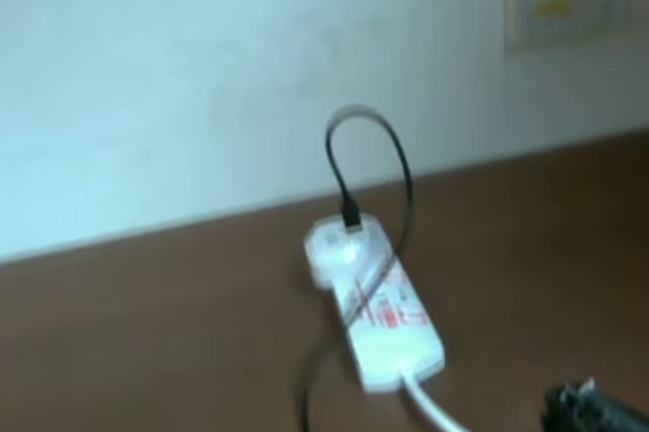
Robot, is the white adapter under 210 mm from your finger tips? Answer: no
